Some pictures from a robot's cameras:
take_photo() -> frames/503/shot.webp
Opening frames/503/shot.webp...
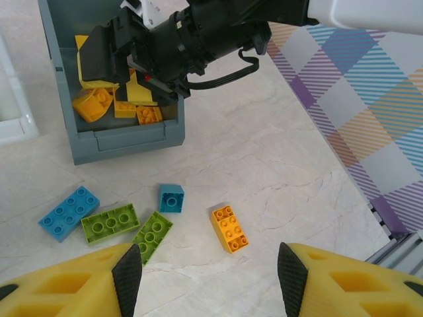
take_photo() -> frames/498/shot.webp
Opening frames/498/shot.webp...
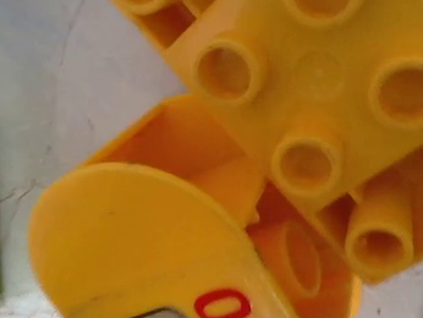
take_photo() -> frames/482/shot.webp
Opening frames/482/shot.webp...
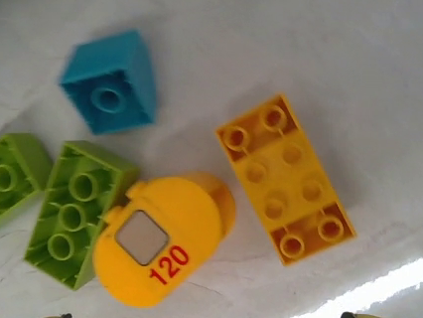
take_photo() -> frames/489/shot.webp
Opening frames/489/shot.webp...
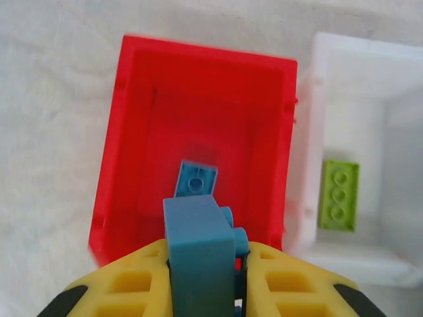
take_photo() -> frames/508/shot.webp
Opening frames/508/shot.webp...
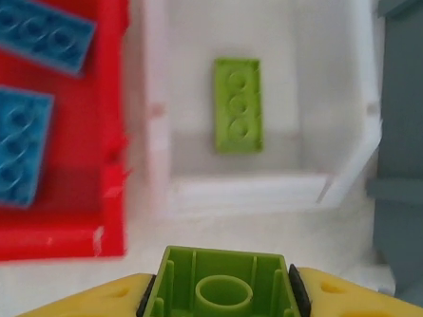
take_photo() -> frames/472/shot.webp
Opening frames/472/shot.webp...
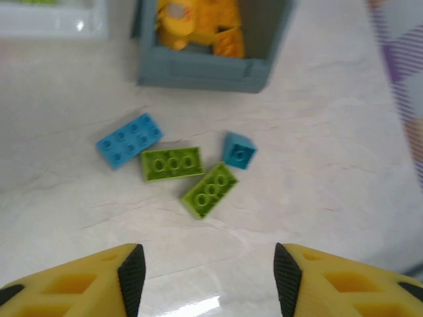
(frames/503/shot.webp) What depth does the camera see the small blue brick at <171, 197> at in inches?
14.1 inches
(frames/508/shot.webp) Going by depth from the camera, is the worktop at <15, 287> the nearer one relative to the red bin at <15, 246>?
nope
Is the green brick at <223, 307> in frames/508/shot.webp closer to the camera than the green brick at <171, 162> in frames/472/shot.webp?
yep
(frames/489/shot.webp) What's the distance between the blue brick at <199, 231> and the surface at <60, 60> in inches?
9.8 inches
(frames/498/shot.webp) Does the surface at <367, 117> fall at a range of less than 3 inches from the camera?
yep
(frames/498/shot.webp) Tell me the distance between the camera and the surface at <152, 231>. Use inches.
2.5 inches
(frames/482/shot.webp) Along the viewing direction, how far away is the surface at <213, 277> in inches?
7.3 inches
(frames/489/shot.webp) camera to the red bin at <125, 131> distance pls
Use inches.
6.9 inches
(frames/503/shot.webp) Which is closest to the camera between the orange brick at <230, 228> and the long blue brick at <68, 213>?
the long blue brick
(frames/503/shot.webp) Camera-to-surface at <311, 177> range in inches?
19.6 inches
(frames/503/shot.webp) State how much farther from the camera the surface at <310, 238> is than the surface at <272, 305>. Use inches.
2.8 inches
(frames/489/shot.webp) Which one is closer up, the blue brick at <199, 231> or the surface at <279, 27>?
the blue brick at <199, 231>
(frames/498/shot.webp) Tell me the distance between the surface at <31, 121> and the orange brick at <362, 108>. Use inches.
2.8 inches
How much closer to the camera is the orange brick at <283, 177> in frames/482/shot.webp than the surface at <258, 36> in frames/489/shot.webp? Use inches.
4.0 inches
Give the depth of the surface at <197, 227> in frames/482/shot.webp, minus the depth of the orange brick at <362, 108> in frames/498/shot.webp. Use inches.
3.6 inches
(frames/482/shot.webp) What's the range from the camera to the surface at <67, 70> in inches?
6.6 inches
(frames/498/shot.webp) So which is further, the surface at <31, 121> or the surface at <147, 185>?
the surface at <31, 121>
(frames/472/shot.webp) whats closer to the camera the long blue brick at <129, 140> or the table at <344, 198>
the long blue brick
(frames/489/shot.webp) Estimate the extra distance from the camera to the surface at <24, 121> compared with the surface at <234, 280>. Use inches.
6.9 inches
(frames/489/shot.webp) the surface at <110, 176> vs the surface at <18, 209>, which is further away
the surface at <18, 209>
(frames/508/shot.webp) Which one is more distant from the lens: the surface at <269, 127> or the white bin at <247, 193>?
the surface at <269, 127>
